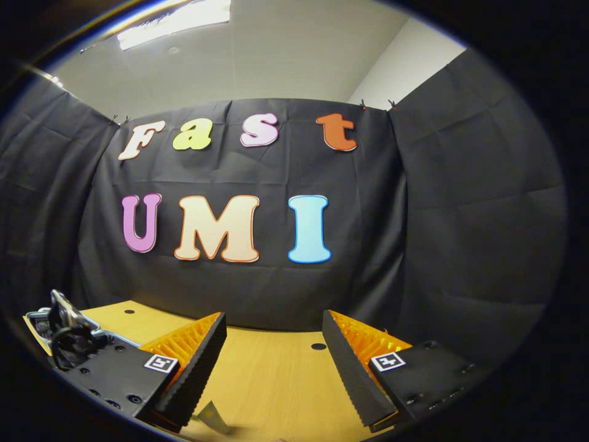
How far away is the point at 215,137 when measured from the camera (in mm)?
828

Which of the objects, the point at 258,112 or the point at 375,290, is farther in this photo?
the point at 258,112

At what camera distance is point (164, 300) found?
2.196 ft

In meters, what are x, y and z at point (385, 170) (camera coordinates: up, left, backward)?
(0.269, -0.432, -0.824)

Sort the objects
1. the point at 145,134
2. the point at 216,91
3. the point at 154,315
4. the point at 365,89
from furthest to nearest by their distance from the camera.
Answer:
the point at 216,91, the point at 365,89, the point at 145,134, the point at 154,315

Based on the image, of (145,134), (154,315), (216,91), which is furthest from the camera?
(216,91)

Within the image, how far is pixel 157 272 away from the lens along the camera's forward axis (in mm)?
683

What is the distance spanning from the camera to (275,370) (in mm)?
411

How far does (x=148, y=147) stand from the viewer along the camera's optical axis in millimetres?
791

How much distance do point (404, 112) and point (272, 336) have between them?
4.561ft

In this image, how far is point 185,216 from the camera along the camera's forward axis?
2.427 ft

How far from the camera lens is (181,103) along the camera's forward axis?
5.901 feet

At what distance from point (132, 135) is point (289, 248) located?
4.110 feet

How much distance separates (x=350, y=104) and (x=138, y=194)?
1287 millimetres

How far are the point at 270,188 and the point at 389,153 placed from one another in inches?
24.87

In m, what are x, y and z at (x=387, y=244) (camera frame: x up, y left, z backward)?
(-0.109, -0.403, -0.773)

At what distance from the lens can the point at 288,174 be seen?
82.0 centimetres

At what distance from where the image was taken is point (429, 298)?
0.576 meters

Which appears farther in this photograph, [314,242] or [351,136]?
[351,136]

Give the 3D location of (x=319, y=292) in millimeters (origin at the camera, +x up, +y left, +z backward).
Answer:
(-317, -105, -721)

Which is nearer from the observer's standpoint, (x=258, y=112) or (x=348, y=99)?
(x=258, y=112)

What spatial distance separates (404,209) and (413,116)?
1.860ft

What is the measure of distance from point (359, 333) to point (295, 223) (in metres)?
0.673
